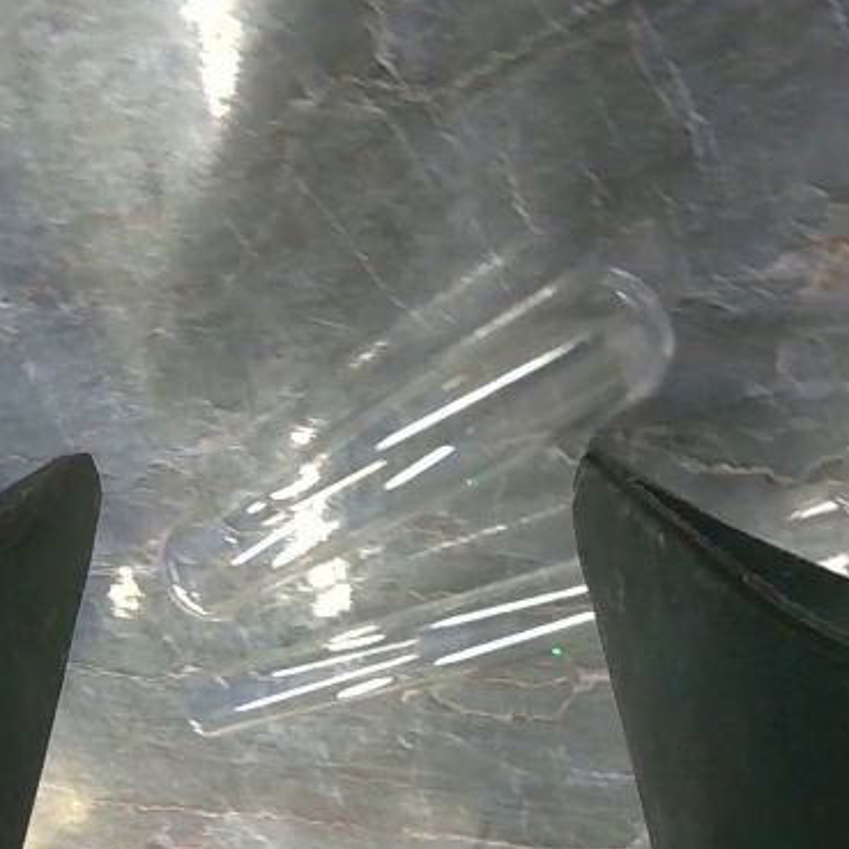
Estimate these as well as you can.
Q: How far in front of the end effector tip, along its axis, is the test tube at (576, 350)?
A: 0.7 cm
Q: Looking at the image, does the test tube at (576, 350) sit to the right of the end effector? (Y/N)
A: Y
